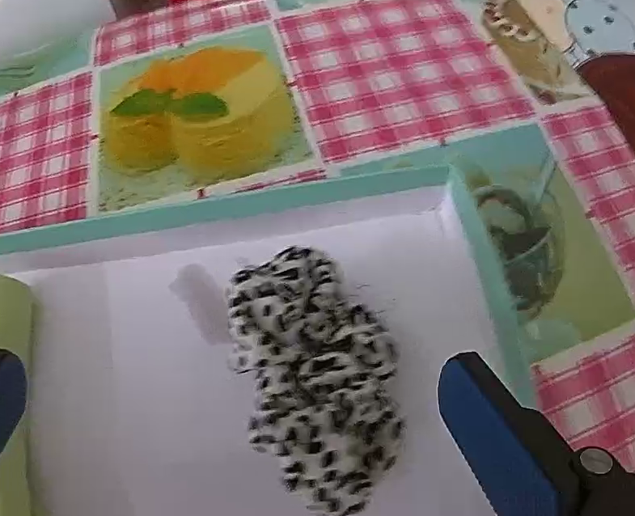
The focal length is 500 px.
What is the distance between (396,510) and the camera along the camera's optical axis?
0.529 ft

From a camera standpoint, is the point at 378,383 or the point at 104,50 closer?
the point at 378,383

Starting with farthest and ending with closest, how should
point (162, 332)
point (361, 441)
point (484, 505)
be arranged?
point (162, 332)
point (484, 505)
point (361, 441)

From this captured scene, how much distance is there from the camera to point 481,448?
9.3 cm

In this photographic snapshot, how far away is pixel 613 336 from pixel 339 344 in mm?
121

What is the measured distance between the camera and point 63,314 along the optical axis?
0.663 ft

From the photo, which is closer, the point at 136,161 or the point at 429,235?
the point at 429,235

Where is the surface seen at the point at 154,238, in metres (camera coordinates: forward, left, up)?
(0.206, 0.070, 0.008)

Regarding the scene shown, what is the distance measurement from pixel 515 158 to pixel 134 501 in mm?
226

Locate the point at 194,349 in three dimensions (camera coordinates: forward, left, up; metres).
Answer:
(0.193, 0.048, -0.037)

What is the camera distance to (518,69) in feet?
0.842

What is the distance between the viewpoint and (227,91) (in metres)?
0.261

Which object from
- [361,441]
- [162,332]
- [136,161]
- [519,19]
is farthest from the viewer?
[519,19]

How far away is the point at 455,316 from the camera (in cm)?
19.4

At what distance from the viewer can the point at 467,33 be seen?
0.272 m

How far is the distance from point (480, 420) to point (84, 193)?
0.720 feet

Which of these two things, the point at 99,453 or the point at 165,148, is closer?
the point at 99,453

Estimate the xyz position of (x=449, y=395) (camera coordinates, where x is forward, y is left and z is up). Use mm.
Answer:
(108, -31, -31)

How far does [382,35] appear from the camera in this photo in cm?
27.4

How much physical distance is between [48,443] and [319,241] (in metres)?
0.144

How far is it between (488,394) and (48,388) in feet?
0.579

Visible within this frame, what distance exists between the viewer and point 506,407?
0.090 metres
